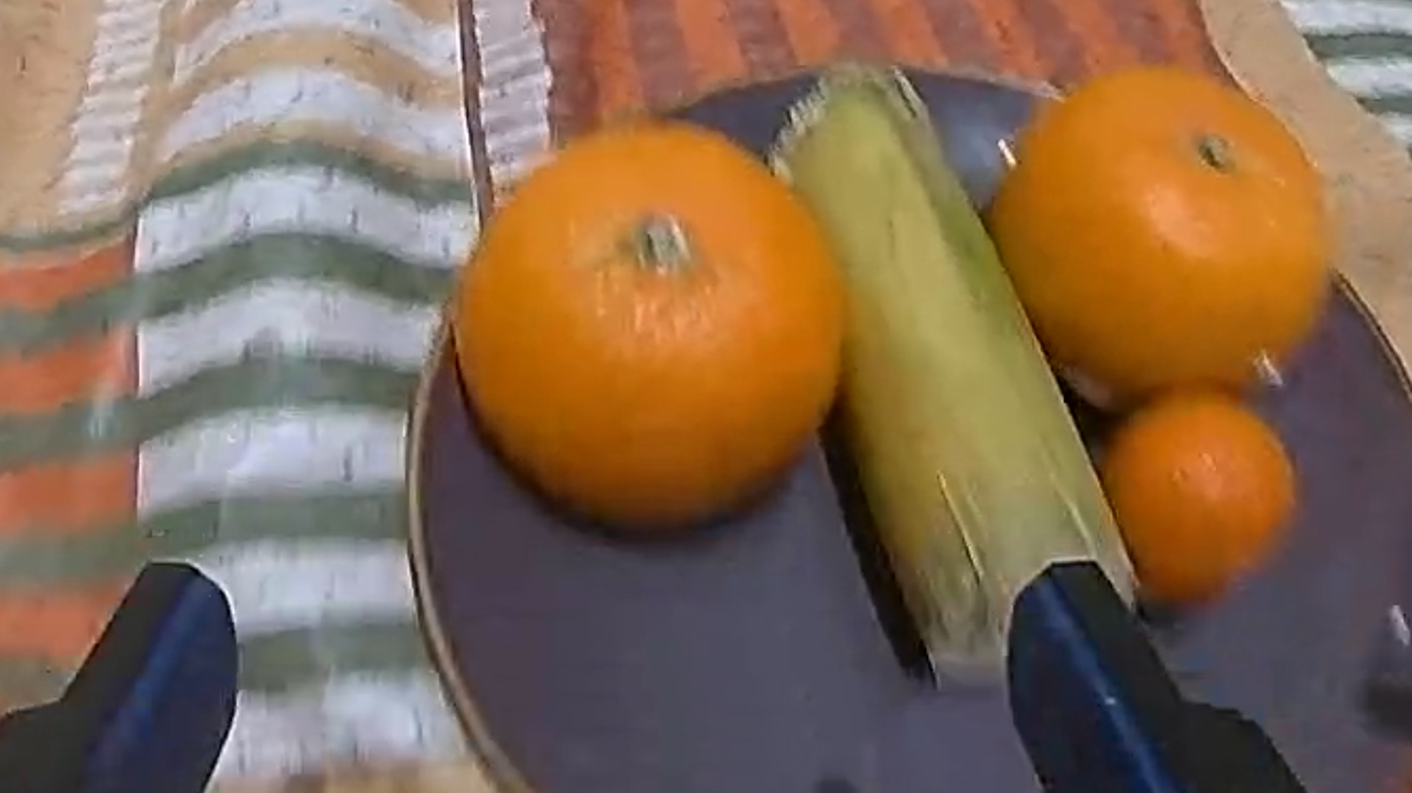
Input: Hey, quick question: would the large orange at [653, 306] be too wide for the gripper if the fingers open to 3 cm?
Output: Yes
Input: In the camera image, is the large orange at [653, 306] up or down from the purple plate at [712, 716]?
Output: Up
